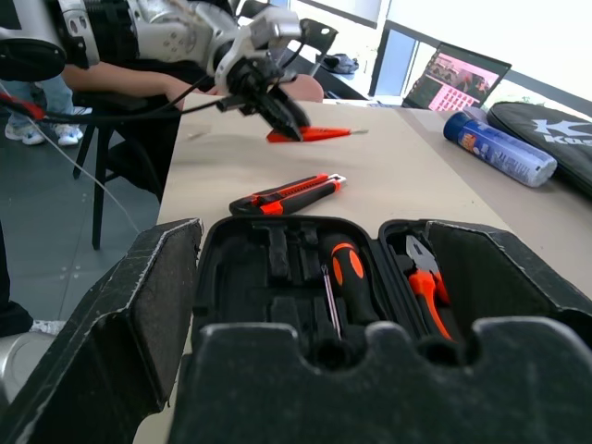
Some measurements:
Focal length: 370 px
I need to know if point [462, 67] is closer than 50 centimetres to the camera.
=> no
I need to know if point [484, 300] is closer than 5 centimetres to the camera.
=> no
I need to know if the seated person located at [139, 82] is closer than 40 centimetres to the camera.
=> no
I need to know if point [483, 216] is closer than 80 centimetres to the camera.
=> yes
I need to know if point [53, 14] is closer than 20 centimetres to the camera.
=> no
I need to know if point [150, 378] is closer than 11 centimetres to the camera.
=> yes
